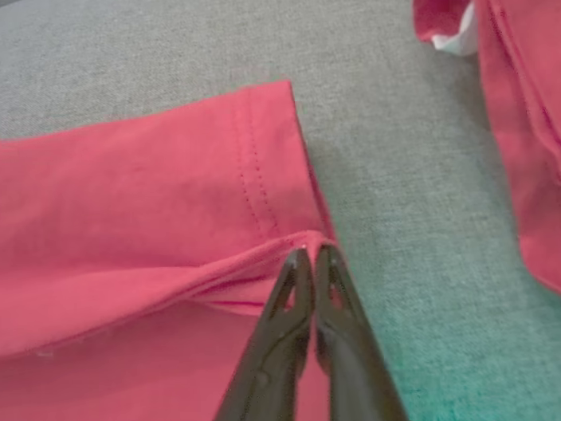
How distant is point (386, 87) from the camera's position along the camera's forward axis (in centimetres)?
15.2

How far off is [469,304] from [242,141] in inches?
3.13

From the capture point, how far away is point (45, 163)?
121 mm

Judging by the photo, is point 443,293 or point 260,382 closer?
point 260,382

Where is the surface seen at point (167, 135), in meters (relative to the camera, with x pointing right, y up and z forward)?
(-0.032, 0.022, 0.117)

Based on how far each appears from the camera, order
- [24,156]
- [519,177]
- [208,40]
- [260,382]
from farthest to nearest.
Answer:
[208,40] > [24,156] > [519,177] > [260,382]

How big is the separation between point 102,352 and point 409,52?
0.508ft

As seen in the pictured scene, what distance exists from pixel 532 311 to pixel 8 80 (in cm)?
25.2

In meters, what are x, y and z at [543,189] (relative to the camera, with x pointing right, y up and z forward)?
(0.069, 0.006, 0.098)

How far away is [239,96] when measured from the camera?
0.398 feet

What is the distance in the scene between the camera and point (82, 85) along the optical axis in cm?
19.1

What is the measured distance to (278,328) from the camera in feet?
0.249

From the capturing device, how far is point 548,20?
8.9 cm

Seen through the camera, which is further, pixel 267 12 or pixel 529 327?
pixel 267 12

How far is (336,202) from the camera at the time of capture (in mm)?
132

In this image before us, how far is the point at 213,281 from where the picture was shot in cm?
10.7

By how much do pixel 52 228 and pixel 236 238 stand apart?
54 millimetres

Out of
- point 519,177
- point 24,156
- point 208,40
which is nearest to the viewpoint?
point 519,177

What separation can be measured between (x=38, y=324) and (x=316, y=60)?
5.42 inches

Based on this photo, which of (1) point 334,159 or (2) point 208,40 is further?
(2) point 208,40

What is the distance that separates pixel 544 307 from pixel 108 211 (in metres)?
0.125

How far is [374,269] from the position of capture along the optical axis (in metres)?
0.118

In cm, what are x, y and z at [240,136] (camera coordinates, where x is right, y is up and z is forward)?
(-1.1, 2.1, 11.2)
